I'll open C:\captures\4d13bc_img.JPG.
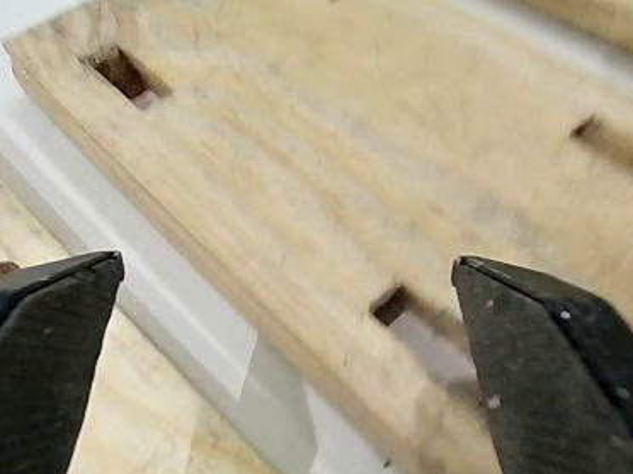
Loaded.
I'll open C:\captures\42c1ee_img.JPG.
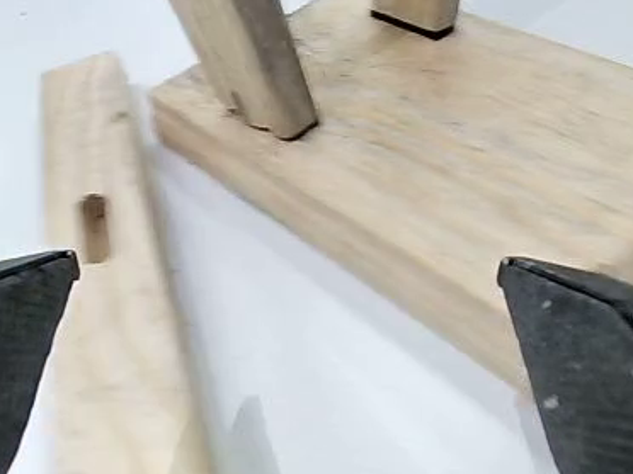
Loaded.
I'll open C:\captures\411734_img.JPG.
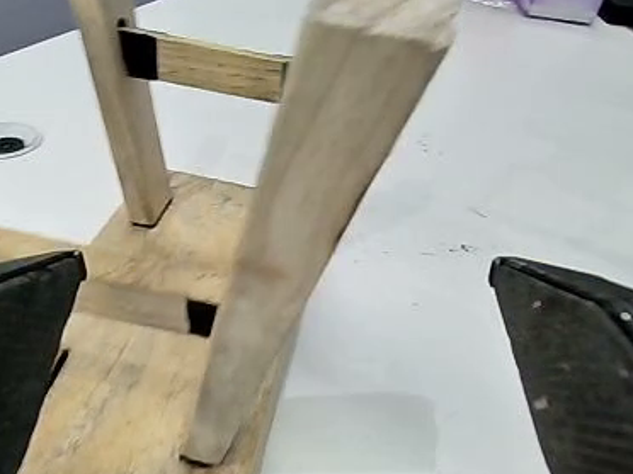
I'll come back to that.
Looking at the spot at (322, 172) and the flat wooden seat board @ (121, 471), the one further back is the flat wooden seat board @ (121, 471).
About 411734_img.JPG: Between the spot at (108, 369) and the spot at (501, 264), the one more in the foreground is the spot at (501, 264).
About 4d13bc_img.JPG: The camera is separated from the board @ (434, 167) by 17.7 centimeters.
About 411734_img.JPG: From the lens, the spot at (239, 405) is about 17.0 centimeters away.
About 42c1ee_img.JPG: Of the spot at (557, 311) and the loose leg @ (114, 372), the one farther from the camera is the loose leg @ (114, 372).
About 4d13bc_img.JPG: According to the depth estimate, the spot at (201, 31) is 21.7 centimeters from the camera.
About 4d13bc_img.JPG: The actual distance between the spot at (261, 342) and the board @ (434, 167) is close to 8.4 centimeters.
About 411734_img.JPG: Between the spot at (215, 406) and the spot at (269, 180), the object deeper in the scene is the spot at (215, 406).
